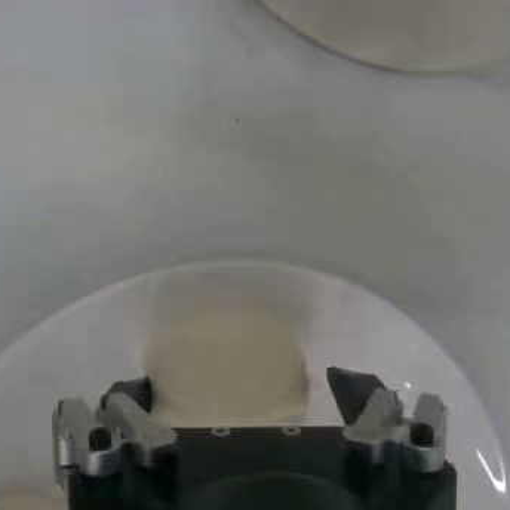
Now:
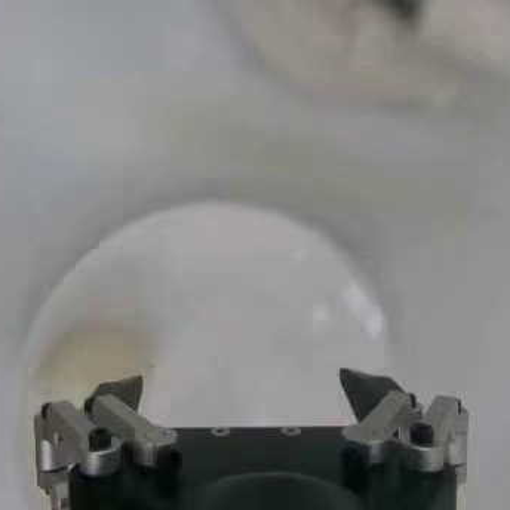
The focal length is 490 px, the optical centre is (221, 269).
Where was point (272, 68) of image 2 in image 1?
[284, 29]
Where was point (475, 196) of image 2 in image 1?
out of view
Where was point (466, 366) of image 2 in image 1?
out of view
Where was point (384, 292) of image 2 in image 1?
[485, 368]
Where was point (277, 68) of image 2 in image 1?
[294, 27]
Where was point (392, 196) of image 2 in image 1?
[486, 216]
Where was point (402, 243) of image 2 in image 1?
[507, 288]
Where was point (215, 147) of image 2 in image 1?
[201, 163]
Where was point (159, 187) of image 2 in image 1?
[111, 238]
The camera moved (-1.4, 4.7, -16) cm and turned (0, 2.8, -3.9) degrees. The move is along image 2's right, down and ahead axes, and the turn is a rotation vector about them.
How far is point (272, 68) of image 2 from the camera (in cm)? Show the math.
Match in image 1: (284, 29)
Lens distortion: small
Without the rotation = (284, 29) rotated by (0, -2.8, 3.9) degrees = (276, 34)
Shift in y = 34 − 68 = -34 px
Pixels from centre = 34 − 269 = -235 px
Depth = (focal length × move down − pixels from centre × move ahead) ÷ shift = (490 × 4.7 − (-235) × (-16)) ÷ (-34) = (2303 − 3760) ÷ (-34) = -1457 ÷ (-34) = 42.9 cm
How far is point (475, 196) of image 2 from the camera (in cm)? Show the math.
Match in image 1: out of view, so can't triangulate
Depth by eye ≈ 48.5 cm
